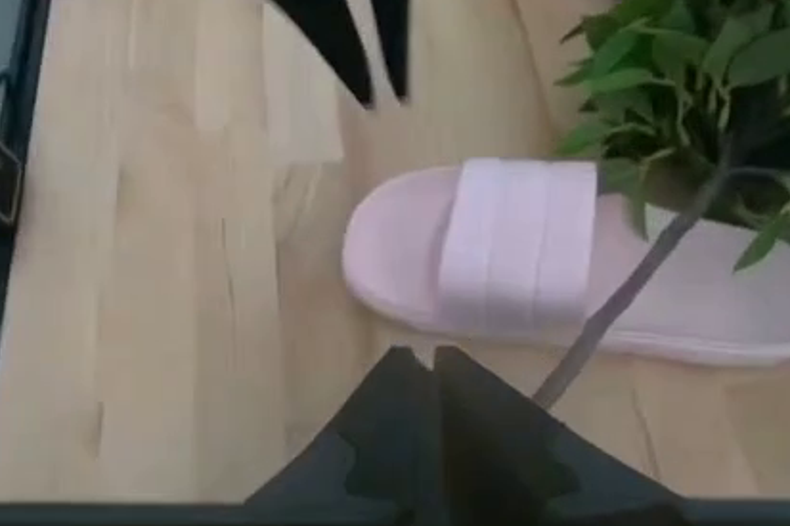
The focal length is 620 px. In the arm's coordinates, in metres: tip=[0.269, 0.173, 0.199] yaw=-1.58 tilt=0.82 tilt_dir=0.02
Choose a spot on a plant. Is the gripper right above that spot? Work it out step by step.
Plant: at (783, 87)
Going straight down, the gripper lands at: (403, 497)
Offset right in the image ≈ 0.171 m
Offset up in the image ≈ 0.162 m
Image right, in the arm's axes = (cos(yaw), sin(yaw)) = (cos(-1.58), sin(-1.58)) = (-0.009, -1.000)
Image up, in the arm's axes = (-sin(yaw), cos(yaw)) = (1.000, -0.009)
Move = offset right × image right + offset up × image up = 0.171 × (-0.009, -1.000) + 0.162 × (1.000, -0.009) = (0.160, -0.172) m
Target = tip + move = (0.269, 0.173) + (0.160, -0.172) = (0.429, 0.001) m
Distance to move = √(0.160² + (-0.172)²) = 0.235 m
Lined up (within 0.02 m)? 0.235 ≥ 0.02, so no
